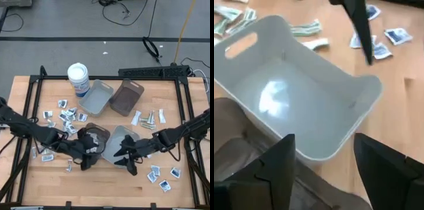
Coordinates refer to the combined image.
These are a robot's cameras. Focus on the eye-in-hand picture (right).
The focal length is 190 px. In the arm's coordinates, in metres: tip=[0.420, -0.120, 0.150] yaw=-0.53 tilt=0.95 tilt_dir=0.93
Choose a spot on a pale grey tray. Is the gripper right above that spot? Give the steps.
Pale grey tray: at (316, 114)
Where the gripper would land: (297, 188)
Offset right in the picture ≈ 0.027 m
Offset up in the picture ≈ 0.105 m
Picture right, in the arm's axes = (cos(yaw), sin(yaw)) = (cos(-0.53), sin(-0.53)) = (0.863, -0.506)
Picture up, in the arm's axes = (-sin(yaw), cos(yaw)) = (0.506, 0.863)
Move = offset right * picture right + offset up * picture up = 0.027 * (0.863, -0.506) + 0.105 * (0.506, 0.863) = (0.076, 0.077) m
Goal = tip + move = (0.420, -0.120) + (0.076, 0.077) = (0.496, -0.043) m
Distance to move = sqrt(0.076^2 + 0.077^2) = 0.108 m
Lined up (within 0.02 m)? 0.108 >= 0.02, so no
